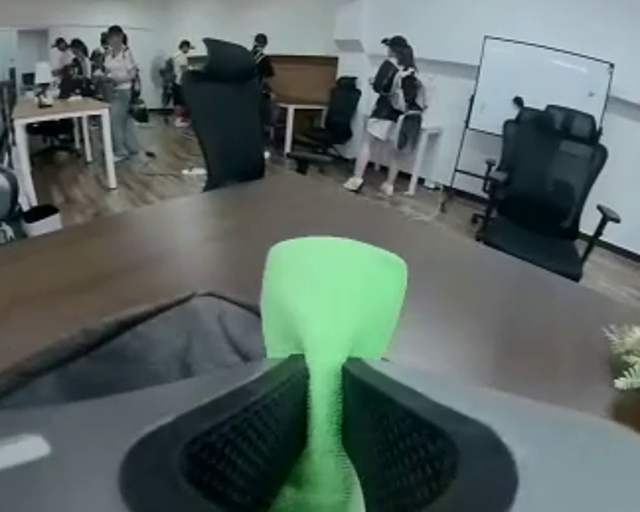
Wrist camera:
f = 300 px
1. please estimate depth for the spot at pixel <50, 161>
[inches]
Approx. 112.4 inches.
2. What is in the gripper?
a soft, bright green item
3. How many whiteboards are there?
There is one whiteboard.
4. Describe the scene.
This is an office-like room with a wooden floor, desks and black office chairs. Several people are standing in the background. In the foreground, a gripper is over a surface beside a large brown table.
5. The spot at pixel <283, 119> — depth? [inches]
Approx. 152.0 inches.
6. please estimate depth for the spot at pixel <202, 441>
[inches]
Approx. 2.8 inches.
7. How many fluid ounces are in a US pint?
16 fluid ounces
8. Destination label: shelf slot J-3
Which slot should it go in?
It should go in slot J-3.
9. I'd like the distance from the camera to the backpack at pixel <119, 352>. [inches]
Approx. 8.2 inches.
